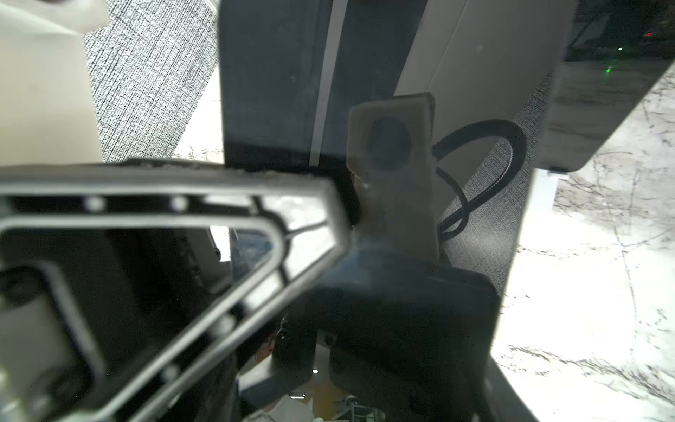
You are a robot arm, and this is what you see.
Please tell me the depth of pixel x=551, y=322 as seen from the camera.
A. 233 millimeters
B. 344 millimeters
A. 233 millimeters
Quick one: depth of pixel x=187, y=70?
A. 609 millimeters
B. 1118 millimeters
A. 609 millimeters
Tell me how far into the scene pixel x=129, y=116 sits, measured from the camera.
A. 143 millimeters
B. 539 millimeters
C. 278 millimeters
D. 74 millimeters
B. 539 millimeters
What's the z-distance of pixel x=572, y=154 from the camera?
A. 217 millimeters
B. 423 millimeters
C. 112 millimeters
A. 217 millimeters
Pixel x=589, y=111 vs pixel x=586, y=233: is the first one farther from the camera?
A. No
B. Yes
A. No
